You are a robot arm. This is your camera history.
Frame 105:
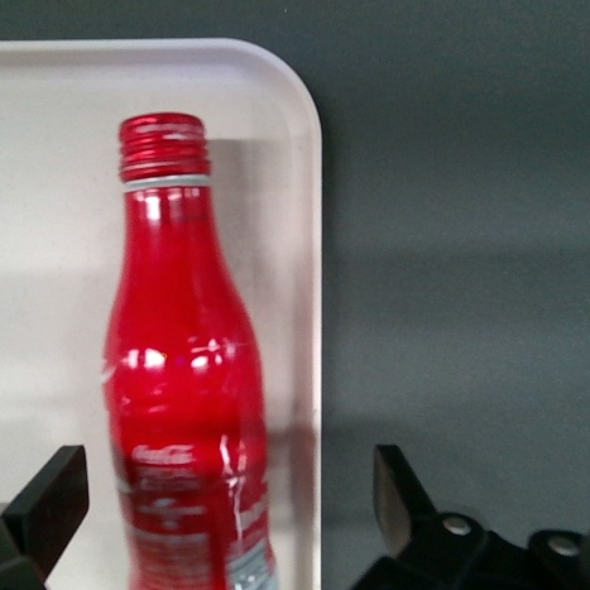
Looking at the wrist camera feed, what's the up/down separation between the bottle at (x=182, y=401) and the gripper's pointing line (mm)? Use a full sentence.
The vertical component of the bottle at (x=182, y=401)'s offset from the gripper axis, in the wrist image, is 23 mm up.
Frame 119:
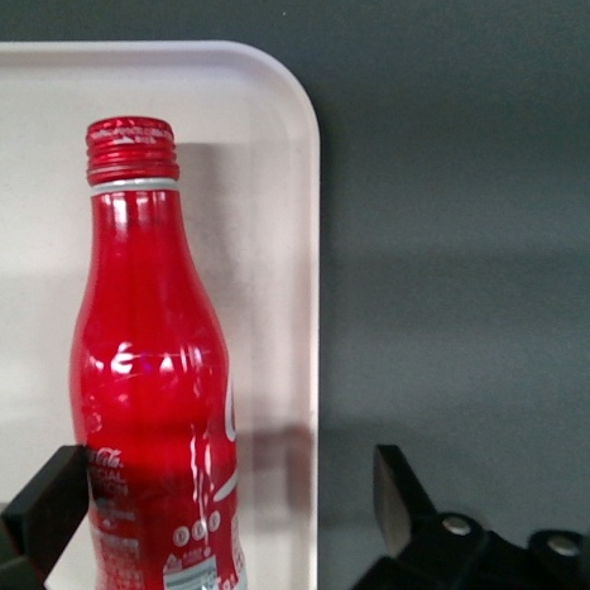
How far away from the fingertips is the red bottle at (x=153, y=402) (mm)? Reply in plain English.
Straight-line range from the fingertips to the red bottle at (x=153, y=402): 35 mm.
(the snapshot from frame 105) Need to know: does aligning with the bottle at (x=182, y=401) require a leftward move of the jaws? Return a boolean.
true
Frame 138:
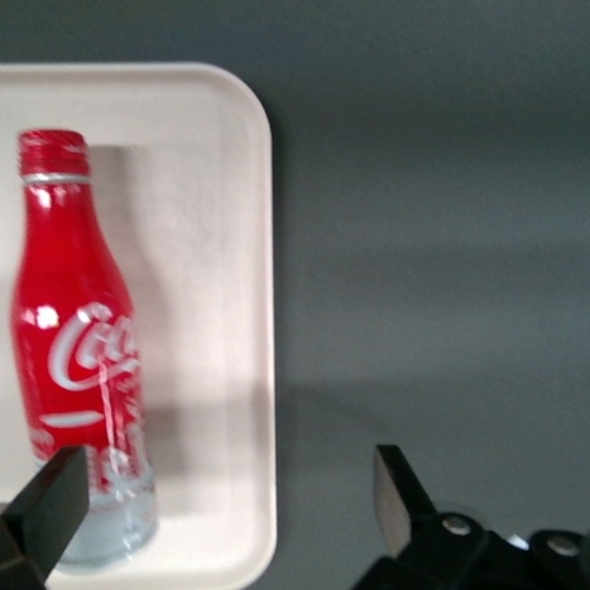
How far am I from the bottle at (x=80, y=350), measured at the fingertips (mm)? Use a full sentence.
The gap between the jaw tips and the bottle at (x=80, y=350) is about 77 mm.
